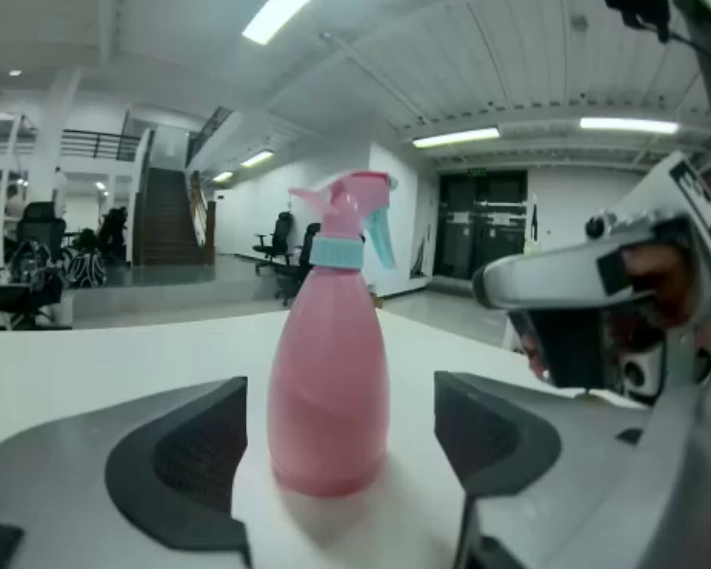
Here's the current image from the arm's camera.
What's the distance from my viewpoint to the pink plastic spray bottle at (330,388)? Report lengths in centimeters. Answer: around 8.8 cm
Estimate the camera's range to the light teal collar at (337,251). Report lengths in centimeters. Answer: around 9.3 cm
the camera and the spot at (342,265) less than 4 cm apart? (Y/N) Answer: N
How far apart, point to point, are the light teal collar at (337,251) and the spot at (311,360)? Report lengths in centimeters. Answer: around 4.5 cm
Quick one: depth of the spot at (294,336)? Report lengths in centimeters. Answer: around 9.1 cm
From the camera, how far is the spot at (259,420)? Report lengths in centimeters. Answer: around 22.6 cm
